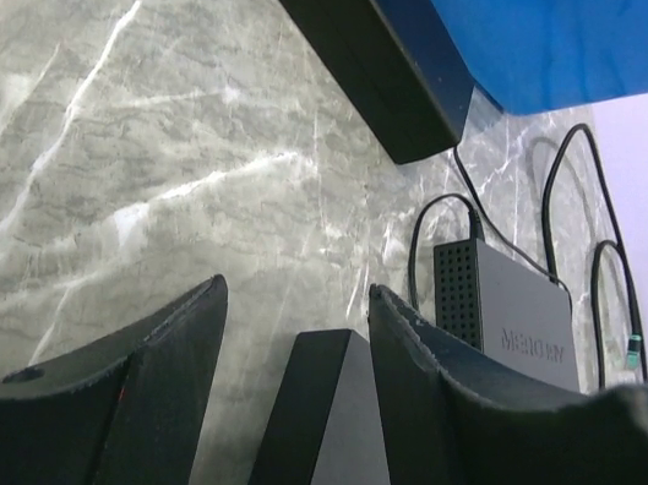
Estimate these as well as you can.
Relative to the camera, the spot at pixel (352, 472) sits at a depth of 5.9 inches.
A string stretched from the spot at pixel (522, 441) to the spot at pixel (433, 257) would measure 8.7 inches.
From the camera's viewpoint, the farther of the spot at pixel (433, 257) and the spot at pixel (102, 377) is the spot at pixel (433, 257).
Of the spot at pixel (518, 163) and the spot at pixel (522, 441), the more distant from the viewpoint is the spot at pixel (518, 163).
